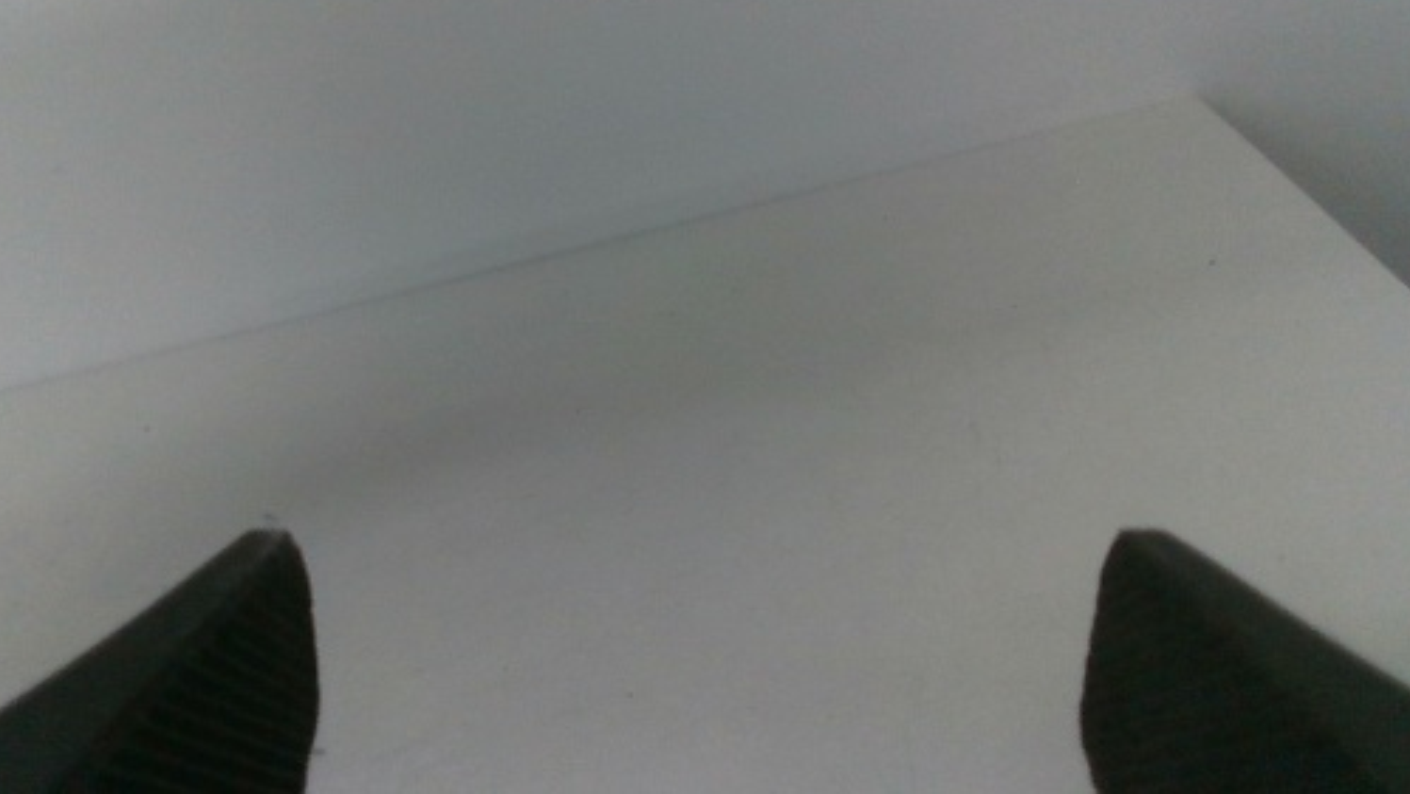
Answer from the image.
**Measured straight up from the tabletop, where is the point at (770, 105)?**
about 2.1 in

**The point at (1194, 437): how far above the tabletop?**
about 0.0 in

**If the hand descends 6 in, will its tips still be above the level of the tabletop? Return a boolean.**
true

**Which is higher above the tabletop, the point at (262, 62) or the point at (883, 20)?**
the point at (262, 62)

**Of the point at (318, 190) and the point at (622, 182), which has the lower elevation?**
the point at (622, 182)

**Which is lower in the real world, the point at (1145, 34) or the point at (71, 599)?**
the point at (71, 599)

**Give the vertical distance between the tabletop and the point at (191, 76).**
about 5.7 in

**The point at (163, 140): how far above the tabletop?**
about 4.6 in

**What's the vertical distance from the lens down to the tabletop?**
about 10.5 in

